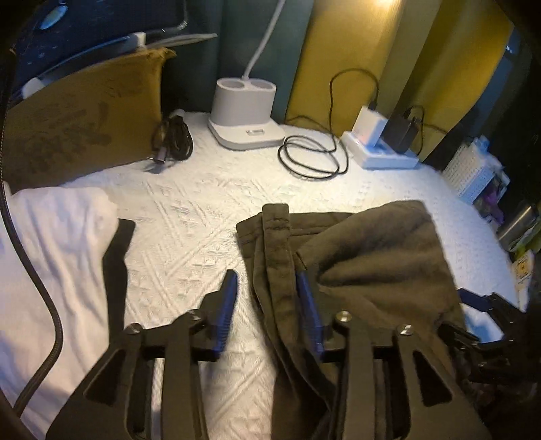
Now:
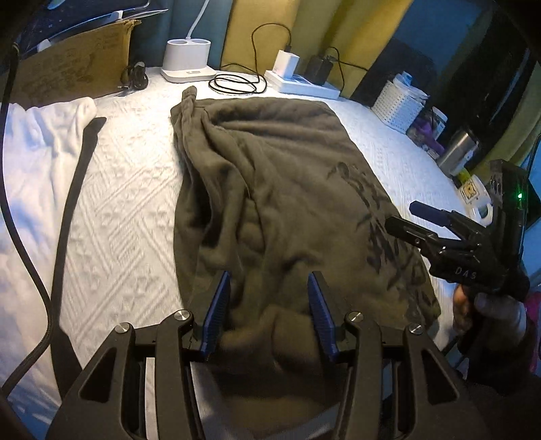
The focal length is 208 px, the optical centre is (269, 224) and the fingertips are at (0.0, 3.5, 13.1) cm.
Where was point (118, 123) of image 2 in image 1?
[155, 237]
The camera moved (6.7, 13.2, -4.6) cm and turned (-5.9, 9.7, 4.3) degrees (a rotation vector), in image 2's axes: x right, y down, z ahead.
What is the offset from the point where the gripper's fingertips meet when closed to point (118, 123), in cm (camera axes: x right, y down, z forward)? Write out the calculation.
In image 1: (155, 237)
Lens distortion: too large to triangulate
Estimated depth ≈ 18.6 cm
Right of the camera ≈ -18.9 cm
Down from the camera ≈ -12.6 cm
Offset = (right, down, depth) - fingertips = (-18.9, -12.6, 18.6) - (0.0, 3.5, 13.1) = (-18.9, -16.1, 5.5) cm
Would closing now pinch that exact spot? no
